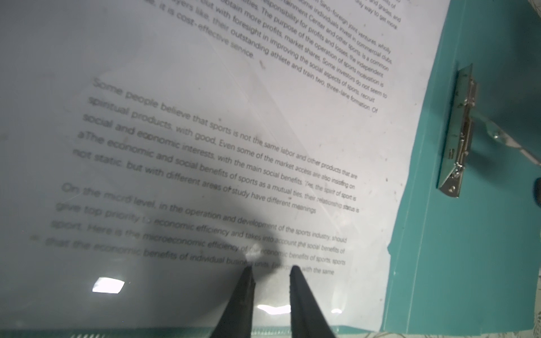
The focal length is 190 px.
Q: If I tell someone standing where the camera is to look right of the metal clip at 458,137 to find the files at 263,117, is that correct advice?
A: no
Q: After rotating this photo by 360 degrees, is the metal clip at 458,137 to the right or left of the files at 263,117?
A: right
